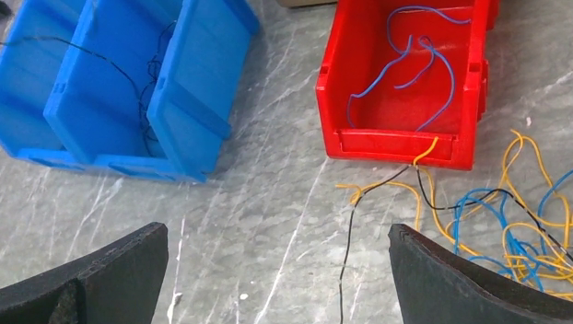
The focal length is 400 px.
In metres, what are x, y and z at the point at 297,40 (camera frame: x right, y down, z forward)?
(0.012, -0.137, 0.457)

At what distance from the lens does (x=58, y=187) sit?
0.55 metres

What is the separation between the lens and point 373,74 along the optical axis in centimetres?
39.5

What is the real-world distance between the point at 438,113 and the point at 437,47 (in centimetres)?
6.9

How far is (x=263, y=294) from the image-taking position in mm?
368

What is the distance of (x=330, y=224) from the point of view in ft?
1.19

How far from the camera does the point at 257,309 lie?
36.5cm

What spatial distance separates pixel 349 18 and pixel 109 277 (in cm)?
30.6

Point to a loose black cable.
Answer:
[341, 295]

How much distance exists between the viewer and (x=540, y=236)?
0.29 metres

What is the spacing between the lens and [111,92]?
0.47 meters

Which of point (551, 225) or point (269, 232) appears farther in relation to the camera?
point (269, 232)

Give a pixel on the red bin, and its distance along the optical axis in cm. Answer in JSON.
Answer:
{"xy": [394, 146], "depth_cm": 32.3}

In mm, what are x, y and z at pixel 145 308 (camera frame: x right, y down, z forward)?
(-45, 46, 124)

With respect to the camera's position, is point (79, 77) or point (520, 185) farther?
point (79, 77)

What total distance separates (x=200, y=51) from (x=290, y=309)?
0.859 ft

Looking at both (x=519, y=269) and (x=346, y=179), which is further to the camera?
(x=346, y=179)

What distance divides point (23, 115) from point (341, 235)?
448mm

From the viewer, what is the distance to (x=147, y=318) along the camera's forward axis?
0.416ft
